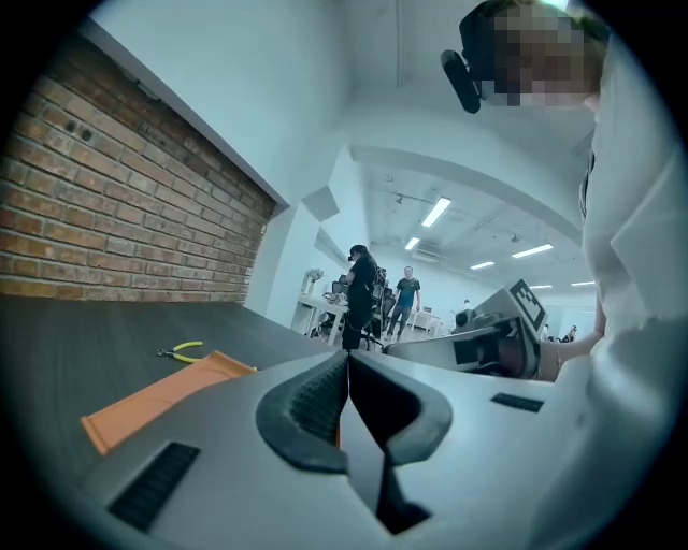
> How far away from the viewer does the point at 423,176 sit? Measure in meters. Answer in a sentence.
It's about 2.43 m away.
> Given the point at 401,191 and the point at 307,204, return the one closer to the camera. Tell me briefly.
Looks like the point at 307,204.
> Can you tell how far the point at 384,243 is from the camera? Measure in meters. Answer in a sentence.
It's roughly 5.26 m from the lens.
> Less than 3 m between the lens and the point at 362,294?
Yes.
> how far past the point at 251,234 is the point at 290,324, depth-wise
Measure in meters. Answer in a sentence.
Depth difference is 0.42 m.
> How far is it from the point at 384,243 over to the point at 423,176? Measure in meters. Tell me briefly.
2.92 m
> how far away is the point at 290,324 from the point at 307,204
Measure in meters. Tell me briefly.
About 1.02 m.
